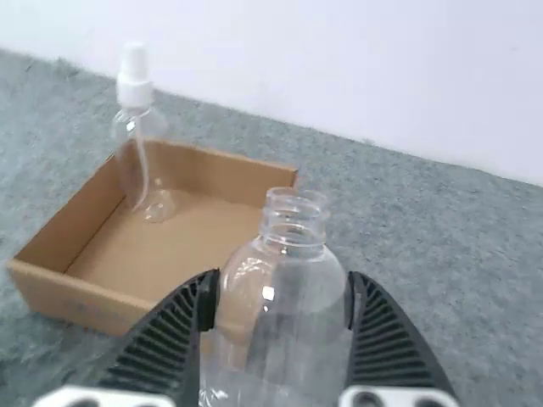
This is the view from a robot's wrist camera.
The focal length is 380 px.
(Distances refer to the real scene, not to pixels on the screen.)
What's the as-the-crow-flies distance from the spot at (357, 163) to the spot at (347, 53)? Roughly is fine. Tell me briefly.
About 12 centimeters.
is the spot at (421, 236) closer than 90 centimeters to the camera
Answer yes or no.
yes
How far from the camera would you say the spot at (347, 53) is? Roughly is fine. Tell me briefly.
40 centimeters from the camera.
Find which of the spot at (489, 251) and the spot at (110, 326) lies farther from the camera. Answer in a sentence.
The spot at (489, 251), it's more distant.
